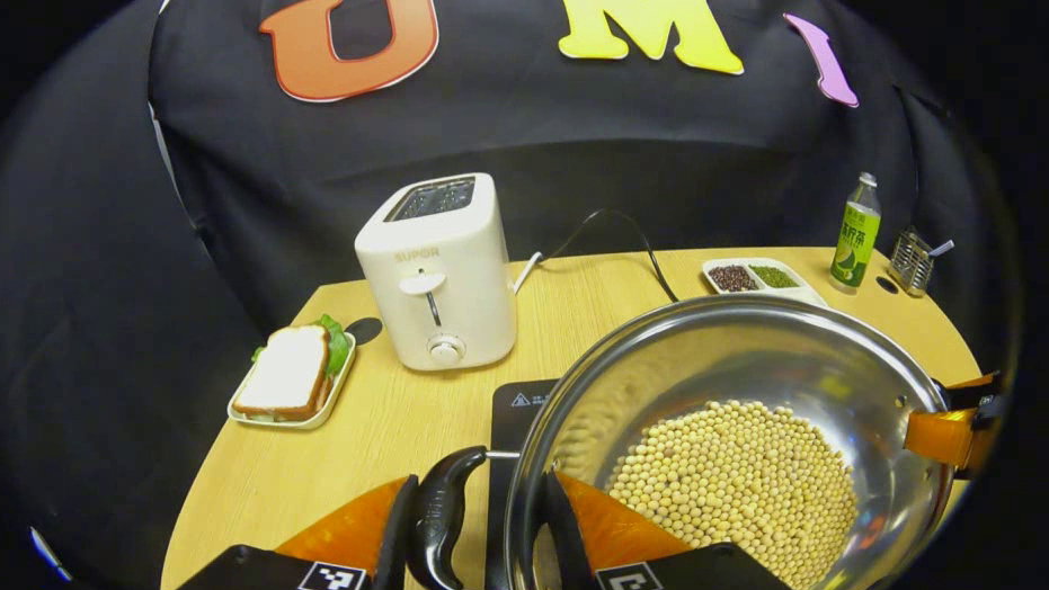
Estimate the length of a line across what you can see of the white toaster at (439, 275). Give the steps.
Physical span ≈ 11.8 cm
Opposite edges: (372, 289), (507, 262)
Span in pixels = √((507 - 372)² + (289 - 262)²) = 138 px
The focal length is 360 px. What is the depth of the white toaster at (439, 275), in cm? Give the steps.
Distance = focal length · physical span / span in pixels = 360 · 11.8 / 138 = 30.8 cm
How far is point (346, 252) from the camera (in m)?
0.58
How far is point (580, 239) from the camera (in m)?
0.57
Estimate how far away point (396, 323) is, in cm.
31.6
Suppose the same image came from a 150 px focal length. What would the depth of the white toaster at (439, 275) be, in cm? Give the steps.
Distance = focal length · physical span / span in pixels = 150 · 11.8 / 138 = 12.8 cm
